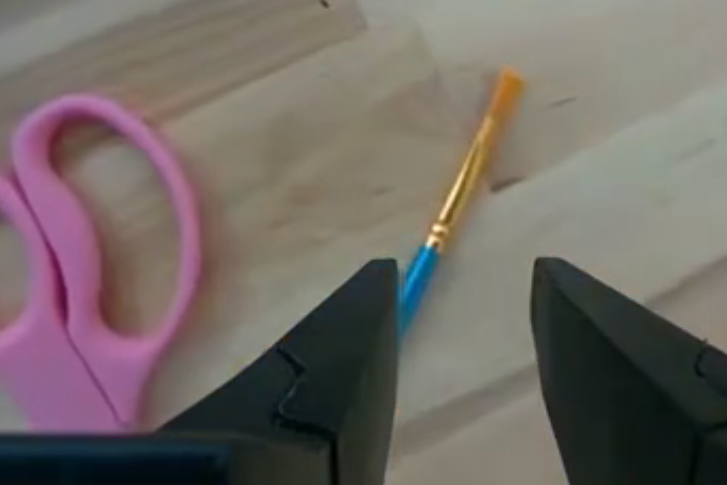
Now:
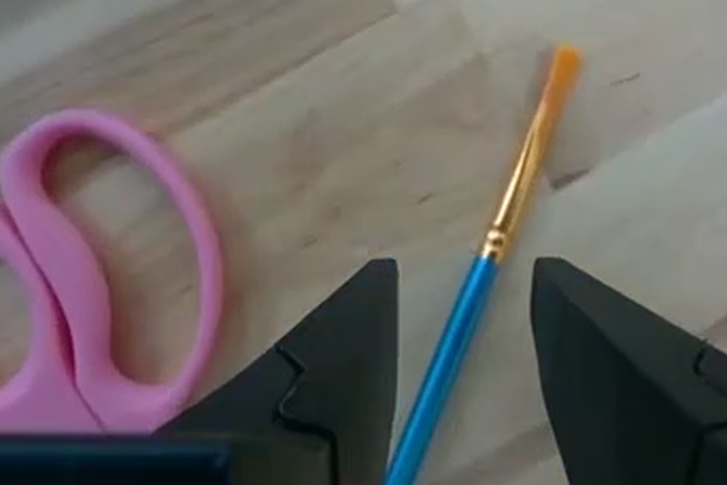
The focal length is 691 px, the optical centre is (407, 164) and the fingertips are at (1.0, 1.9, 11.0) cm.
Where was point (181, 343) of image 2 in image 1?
[161, 302]
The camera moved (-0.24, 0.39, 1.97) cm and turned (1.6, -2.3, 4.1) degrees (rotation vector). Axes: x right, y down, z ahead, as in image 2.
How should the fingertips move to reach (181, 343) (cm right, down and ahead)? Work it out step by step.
Same point in image 1: (161, 302)
Lens distortion: small
Without the rotation = (161, 302) rotated by (-1.6, 2.3, -4.1) degrees = (201, 336)
Shift in x = 201 - 181 = 20 px
Pixels from centre = 201 - 407 = -206 px
Depth = (focal length × move right - pixels from centre × move ahead) / shift = (691 × (-0.24) - (-206) × 1.97) / 20 = (-165.84 - (-405.82)) / 20 = 239.98 / 20 = 12.0 cm
Right of the camera = (x - centre x) × depth / focal length = (181 - 407) × 12.0 / 691 = -3.9 cm
Down from the camera = (y - centre y) × depth / focal length = (343 - 164) × 12.0 / 691 = 3.1 cm
From the fingertips = (right, down, depth) - fingertips = (-3.9, 3.1, 12.0) - (1.0, 1.9, 11.0) = (-4.9, 1.2, 1.0) cm
Between the fingers? maybe
